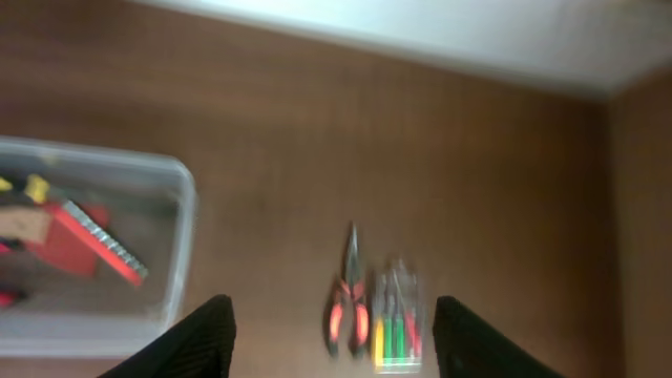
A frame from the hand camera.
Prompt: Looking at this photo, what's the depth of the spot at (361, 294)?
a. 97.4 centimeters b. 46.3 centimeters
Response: b. 46.3 centimeters

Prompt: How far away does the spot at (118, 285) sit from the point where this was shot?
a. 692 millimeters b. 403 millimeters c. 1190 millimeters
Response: b. 403 millimeters

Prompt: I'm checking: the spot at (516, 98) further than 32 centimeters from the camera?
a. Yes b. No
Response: a. Yes

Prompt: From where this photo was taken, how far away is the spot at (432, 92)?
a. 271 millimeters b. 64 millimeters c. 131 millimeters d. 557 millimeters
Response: d. 557 millimeters

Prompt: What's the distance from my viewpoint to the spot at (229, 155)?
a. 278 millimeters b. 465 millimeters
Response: b. 465 millimeters

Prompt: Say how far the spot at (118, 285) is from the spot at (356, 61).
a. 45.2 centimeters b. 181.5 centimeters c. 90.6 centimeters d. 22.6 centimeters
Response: a. 45.2 centimeters

